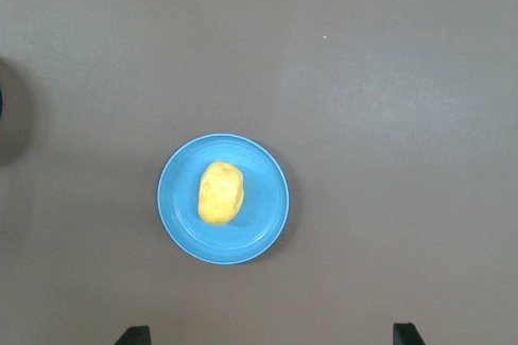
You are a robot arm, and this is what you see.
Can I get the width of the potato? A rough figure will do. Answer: About 6 centimetres.
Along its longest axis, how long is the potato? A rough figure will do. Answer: Estimated 9 centimetres.
